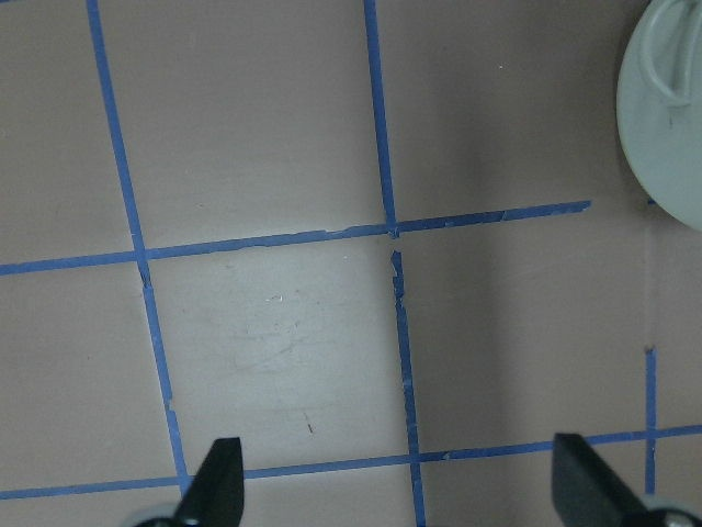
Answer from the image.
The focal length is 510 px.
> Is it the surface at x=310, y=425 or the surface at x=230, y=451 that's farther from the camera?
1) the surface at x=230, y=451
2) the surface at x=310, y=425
2) the surface at x=310, y=425
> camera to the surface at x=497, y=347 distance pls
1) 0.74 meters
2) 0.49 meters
2) 0.49 meters
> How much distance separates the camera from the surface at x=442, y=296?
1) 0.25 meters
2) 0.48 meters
2) 0.48 meters
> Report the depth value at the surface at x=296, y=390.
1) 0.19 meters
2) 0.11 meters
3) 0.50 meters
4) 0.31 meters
3) 0.50 meters
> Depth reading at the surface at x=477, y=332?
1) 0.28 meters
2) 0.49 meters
2) 0.49 meters
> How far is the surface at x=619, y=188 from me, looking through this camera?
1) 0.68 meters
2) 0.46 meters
2) 0.46 meters
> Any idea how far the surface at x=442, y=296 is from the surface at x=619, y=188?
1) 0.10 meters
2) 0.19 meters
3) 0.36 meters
2) 0.19 meters
